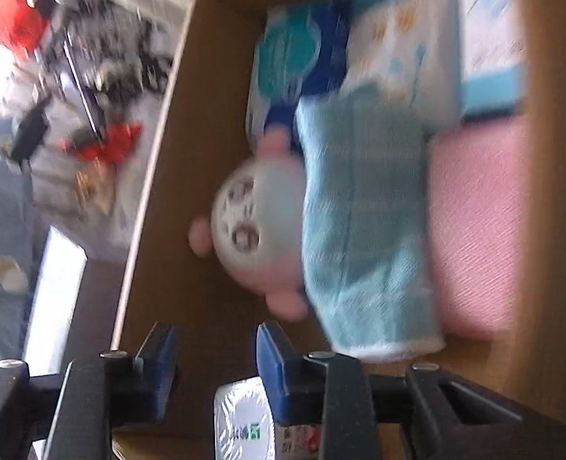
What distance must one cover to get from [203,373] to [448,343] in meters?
0.208

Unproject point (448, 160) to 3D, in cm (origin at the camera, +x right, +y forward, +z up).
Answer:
(9.3, 25.3, 3.9)

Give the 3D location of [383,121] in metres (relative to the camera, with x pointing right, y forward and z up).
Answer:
(0.063, 0.286, 0.067)

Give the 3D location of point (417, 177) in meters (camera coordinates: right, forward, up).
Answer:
(0.082, 0.282, 0.032)

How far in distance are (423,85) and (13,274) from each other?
8.059 ft

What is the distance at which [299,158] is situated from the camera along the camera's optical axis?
1.157 ft

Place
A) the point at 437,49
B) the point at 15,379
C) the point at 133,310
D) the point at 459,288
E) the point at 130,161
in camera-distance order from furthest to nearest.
1. the point at 130,161
2. the point at 133,310
3. the point at 437,49
4. the point at 459,288
5. the point at 15,379

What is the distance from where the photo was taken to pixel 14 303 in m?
2.195

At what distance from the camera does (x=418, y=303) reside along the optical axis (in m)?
0.254

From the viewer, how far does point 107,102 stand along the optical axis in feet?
7.066

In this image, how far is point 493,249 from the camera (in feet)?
0.738

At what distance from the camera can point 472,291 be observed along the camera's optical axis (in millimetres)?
232

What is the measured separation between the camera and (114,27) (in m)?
1.998

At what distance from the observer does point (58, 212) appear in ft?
7.800

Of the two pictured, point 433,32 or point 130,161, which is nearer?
point 433,32

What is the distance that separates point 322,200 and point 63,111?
2229 millimetres

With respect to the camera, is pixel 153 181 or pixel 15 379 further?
pixel 153 181

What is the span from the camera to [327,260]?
278mm

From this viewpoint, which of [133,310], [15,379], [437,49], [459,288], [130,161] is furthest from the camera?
[130,161]

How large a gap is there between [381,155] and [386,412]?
21.0 cm

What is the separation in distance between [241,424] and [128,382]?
22.3 cm

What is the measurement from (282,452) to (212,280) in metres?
0.162

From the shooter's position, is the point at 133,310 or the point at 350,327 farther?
the point at 133,310
